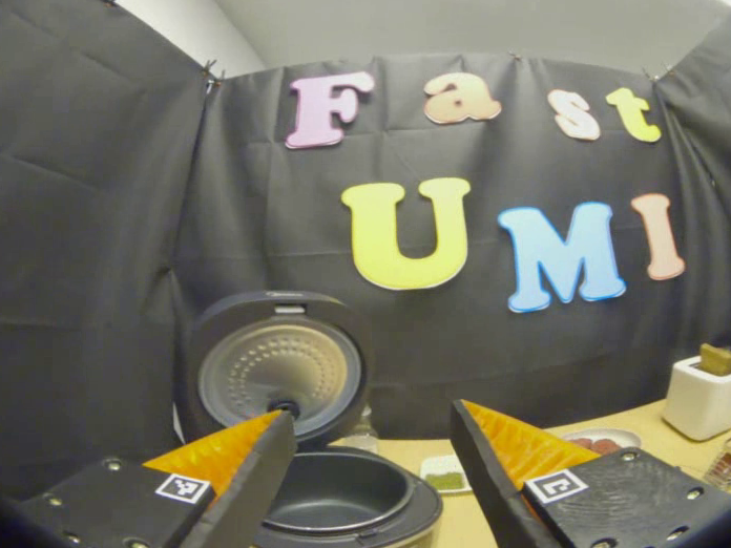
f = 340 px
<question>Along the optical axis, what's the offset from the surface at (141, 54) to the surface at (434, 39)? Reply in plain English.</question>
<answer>52 inches.</answer>
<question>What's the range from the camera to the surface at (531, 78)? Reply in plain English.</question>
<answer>Close to 37 inches.</answer>
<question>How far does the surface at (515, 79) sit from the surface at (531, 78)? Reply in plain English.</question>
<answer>They're about 3 inches apart.</answer>
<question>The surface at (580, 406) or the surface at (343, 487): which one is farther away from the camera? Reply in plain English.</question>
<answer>Looks like the surface at (580, 406).</answer>
